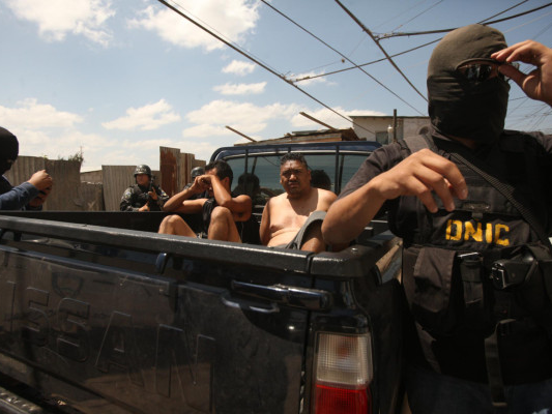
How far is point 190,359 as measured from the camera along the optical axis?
1152 mm

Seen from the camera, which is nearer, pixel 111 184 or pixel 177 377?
pixel 177 377

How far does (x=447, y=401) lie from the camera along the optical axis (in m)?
1.16

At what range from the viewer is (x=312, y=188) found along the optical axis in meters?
3.23

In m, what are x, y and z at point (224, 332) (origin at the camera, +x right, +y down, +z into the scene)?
(-0.16, 0.38, 1.11)

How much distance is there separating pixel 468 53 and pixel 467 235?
2.03 ft

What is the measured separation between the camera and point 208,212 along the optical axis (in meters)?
3.55

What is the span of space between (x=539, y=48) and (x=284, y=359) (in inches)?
47.2

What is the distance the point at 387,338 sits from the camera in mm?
1138

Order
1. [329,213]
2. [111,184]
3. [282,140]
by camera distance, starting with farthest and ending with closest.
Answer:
[282,140], [111,184], [329,213]

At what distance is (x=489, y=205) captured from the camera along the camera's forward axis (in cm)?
117

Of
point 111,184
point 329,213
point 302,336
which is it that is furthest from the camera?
point 111,184

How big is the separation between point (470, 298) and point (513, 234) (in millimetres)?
256

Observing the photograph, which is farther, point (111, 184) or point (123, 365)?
point (111, 184)

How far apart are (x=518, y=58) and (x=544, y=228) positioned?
1.85 feet

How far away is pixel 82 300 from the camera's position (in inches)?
55.6

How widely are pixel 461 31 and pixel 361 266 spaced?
0.90m

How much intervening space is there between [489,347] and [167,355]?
100 cm

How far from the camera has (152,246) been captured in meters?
1.30

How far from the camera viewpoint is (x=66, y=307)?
145 cm

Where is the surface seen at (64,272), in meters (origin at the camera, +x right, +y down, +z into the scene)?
(-0.85, 0.26, 1.49)

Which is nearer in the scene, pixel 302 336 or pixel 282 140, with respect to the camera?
pixel 302 336

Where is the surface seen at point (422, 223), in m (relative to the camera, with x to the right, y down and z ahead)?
(0.50, 0.06, 1.24)
